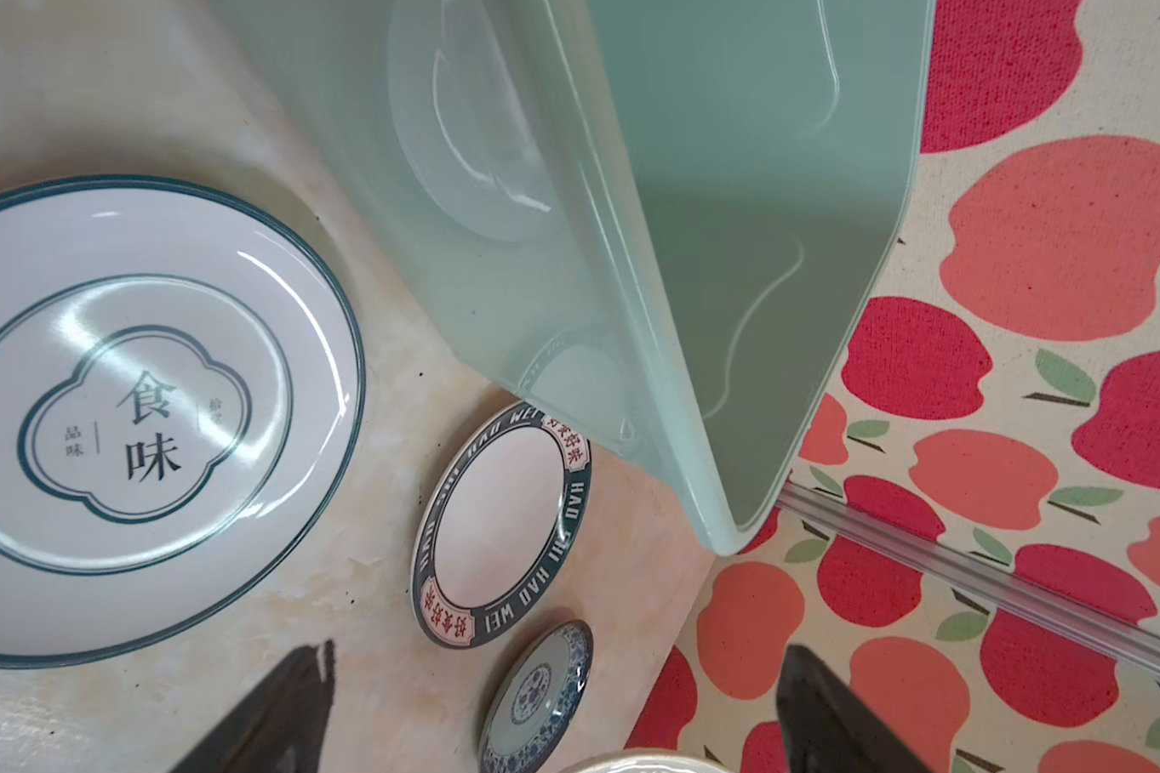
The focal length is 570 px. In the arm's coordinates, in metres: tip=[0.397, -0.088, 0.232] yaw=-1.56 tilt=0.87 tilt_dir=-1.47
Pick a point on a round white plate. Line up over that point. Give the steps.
Round white plate: pixel (72, 401)
Going straight down, the gripper lands at: (133, 342)
Gap right in the picture ~ -0.022 m
Gap up in the picture ~ -0.015 m
Picture right, in the arm's axes = (cos(yaw), sin(yaw)) = (cos(-1.56), sin(-1.56)) = (0.011, -1.000)
Picture up, in the arm's axes = (-sin(yaw), cos(yaw)) = (1.000, 0.011)
Move = gap right * picture right + gap up * picture up = -0.022 * (0.011, -1.000) + (-0.015) * (1.000, 0.011) = (-0.015, 0.022) m
New position = tip + move = (0.397, -0.088) + (-0.015, 0.022) = (0.382, -0.066) m
Distance to move = sqrt((-0.015)**2 + 0.022**2) = 0.027 m
Lined up already (within 0.02 m)? 0.027 >= 0.02, so no
